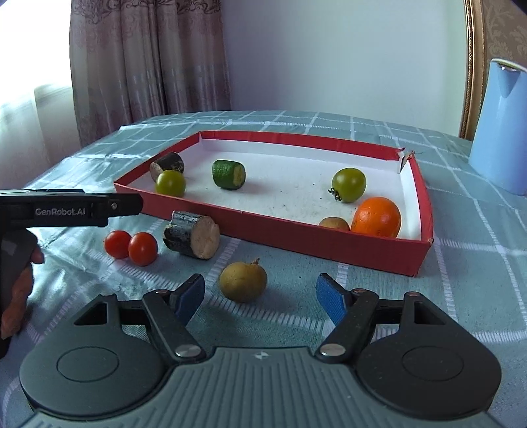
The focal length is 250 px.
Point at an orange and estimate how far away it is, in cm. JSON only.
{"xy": [376, 217], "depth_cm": 16.0}
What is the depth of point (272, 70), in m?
1.094
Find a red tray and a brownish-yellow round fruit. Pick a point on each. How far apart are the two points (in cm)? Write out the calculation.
Red tray: pixel (329, 245), depth ≈ 17.0 cm
Brownish-yellow round fruit: pixel (243, 280), depth ≈ 14.6 cm
Gap in the image plane ≈ 6.2 cm
Depth gap = 17.0 - 14.6 = 2.4 cm
Total distance = √(gap in the image plane² + depth gap²) = √(6.2² + 2.4²) = 6.6 cm
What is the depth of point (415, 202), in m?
0.207
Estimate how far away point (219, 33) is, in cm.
107.5
